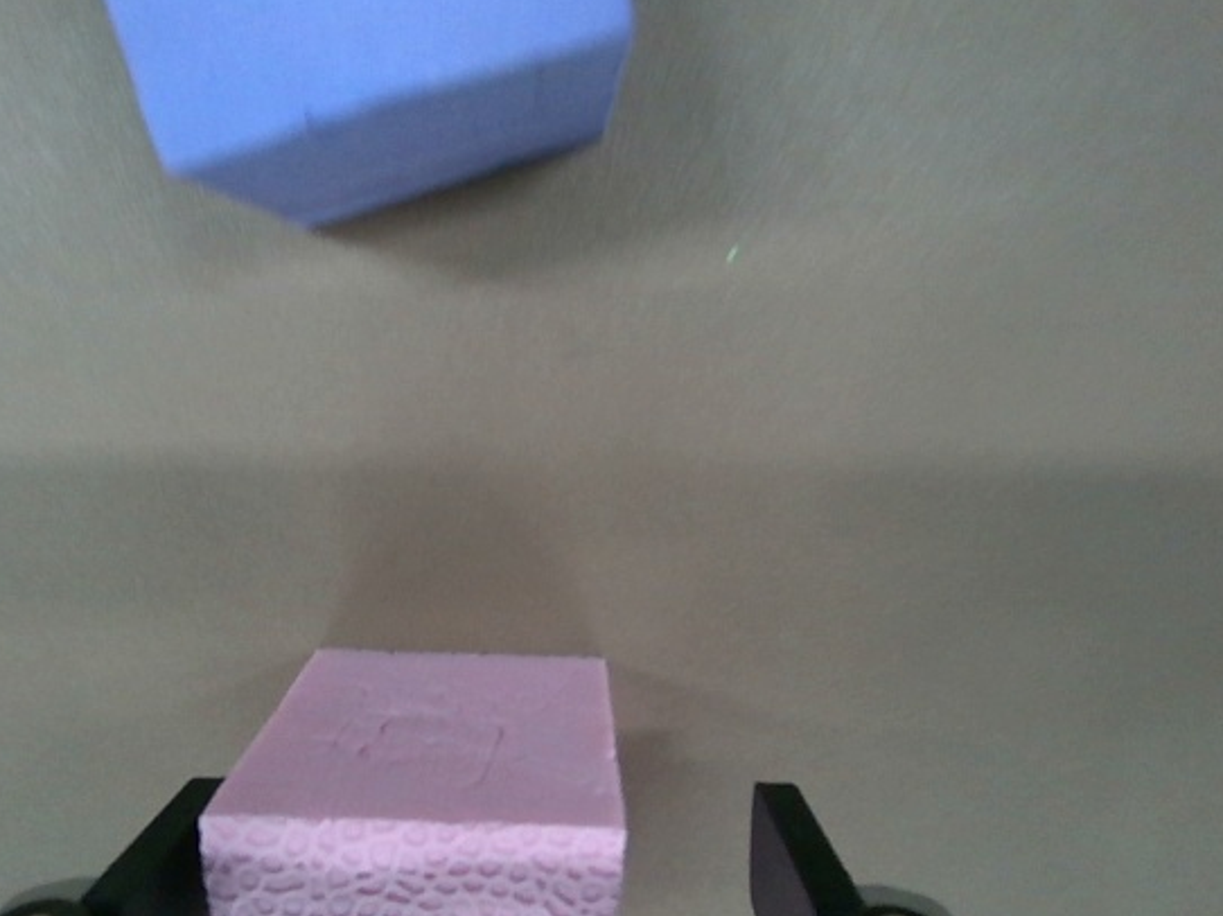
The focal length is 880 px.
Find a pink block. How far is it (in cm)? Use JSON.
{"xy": [414, 840], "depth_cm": 11.9}
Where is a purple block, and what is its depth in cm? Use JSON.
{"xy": [319, 84], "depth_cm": 10.1}
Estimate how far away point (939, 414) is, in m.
0.167
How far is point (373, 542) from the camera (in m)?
0.173
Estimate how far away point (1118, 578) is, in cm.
17.3
